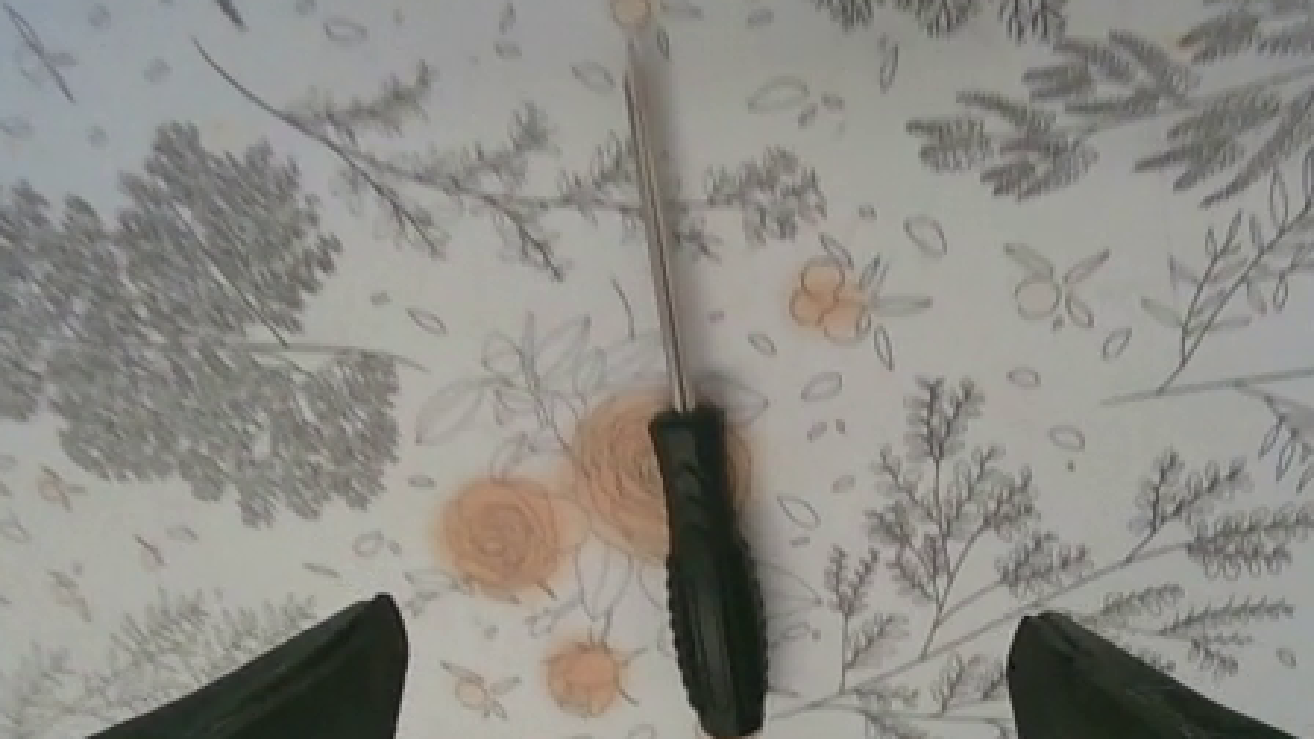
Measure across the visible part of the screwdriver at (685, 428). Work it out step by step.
Actual size: about 14.0 cm
Edge pixels: (625, 66), (737, 738)
Size in the image = sqrt((737 - 625)^2 + (738 - 66)^2) = 681 px
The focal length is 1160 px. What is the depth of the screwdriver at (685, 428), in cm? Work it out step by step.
Distance = focal length * actual size / size in the image = 1160 * 14.0 / 681 = 23.8 cm
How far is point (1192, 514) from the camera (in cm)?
23.0
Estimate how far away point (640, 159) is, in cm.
22.4
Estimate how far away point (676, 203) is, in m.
0.228
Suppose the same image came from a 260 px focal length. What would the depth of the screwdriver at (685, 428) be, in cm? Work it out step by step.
Distance = focal length * actual size / size in the image = 260 * 14.0 / 681 = 5.3 cm
